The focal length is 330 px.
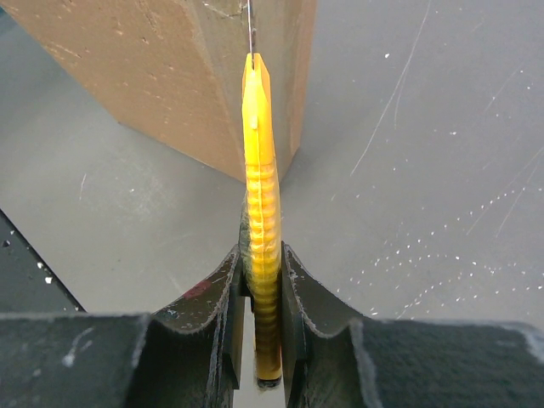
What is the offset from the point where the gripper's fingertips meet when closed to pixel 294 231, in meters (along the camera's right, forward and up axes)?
(0.025, 0.165, -0.003)

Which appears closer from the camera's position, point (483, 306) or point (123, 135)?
point (483, 306)

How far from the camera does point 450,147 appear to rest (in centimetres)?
33.9

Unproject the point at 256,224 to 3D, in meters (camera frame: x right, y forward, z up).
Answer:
(-0.005, 0.105, -0.006)

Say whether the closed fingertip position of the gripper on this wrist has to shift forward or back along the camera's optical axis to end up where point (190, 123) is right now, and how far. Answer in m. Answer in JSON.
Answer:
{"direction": "forward", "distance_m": 0.085}

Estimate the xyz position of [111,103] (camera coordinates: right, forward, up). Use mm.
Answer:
(-137, 283, 89)

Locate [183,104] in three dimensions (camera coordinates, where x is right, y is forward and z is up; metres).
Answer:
(-0.055, 0.205, 0.063)

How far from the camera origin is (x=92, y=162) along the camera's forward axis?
334 mm

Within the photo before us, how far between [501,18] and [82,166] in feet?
1.63

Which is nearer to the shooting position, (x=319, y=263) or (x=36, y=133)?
(x=319, y=263)

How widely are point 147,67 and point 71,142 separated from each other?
21.2 cm

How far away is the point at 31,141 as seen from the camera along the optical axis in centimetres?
34.0

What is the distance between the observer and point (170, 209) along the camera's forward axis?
12.62 inches

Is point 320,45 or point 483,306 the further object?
point 320,45

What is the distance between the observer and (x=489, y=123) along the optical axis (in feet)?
1.14

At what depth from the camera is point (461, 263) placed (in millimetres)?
306

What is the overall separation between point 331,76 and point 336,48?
0.125 ft

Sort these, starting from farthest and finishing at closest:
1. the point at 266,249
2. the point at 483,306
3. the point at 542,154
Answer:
the point at 542,154, the point at 483,306, the point at 266,249

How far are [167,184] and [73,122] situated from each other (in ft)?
0.41

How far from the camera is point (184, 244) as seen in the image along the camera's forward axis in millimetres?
311

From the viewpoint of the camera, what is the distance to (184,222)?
0.32 metres

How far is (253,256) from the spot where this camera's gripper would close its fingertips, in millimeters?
40

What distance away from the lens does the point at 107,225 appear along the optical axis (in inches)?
12.44

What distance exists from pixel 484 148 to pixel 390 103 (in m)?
0.11

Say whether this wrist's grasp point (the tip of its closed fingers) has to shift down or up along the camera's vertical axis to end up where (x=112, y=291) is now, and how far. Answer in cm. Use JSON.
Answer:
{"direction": "down", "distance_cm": 5.6}

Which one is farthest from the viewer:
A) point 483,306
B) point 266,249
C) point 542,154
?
point 542,154

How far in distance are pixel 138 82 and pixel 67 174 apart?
0.18m
